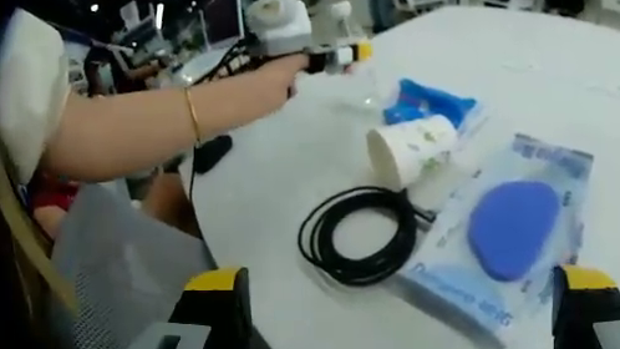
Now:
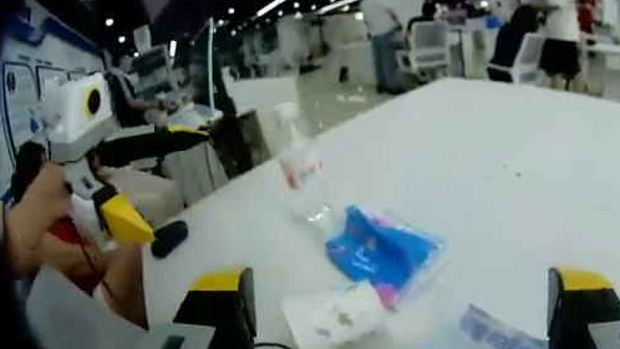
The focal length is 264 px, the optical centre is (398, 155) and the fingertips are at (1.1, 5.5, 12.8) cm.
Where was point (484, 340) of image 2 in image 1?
[534, 156]
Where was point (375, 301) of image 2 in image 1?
[449, 126]
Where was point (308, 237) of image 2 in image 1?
[362, 116]
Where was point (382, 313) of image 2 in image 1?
[455, 135]
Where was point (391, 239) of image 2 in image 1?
[442, 97]
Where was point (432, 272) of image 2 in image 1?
[478, 121]
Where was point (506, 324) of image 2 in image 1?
[547, 143]
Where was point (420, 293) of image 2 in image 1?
[472, 135]
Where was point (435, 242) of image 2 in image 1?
[476, 100]
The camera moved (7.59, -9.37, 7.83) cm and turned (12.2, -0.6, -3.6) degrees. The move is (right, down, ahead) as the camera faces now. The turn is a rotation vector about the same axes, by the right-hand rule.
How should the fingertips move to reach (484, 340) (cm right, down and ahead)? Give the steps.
Same point in image 1: (534, 156)
Lens distortion: too large to triangulate
Depth by eye: about 17.8 cm
Right of the camera: about 7.4 cm
Down from the camera: about 16.0 cm
From the fingertips = (right, down, depth) - fingertips = (7.4, 16.0, 17.8) - (1.1, 5.5, 12.8) = (6.3, 10.5, 5.0) cm
Would the fingertips close on that exact spot? no
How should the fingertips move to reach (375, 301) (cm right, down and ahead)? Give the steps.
Same point in image 1: (449, 126)
Lens distortion: too large to triangulate
Depth by eye: about 20.0 cm
Right of the camera: about -2.0 cm
Down from the camera: about 12.3 cm
From the fingertips = (right, down, depth) - fingertips = (-2.0, 12.3, 20.0) - (1.1, 5.5, 12.8) = (-3.1, 6.8, 7.2) cm
Would the fingertips close on that exact spot? no
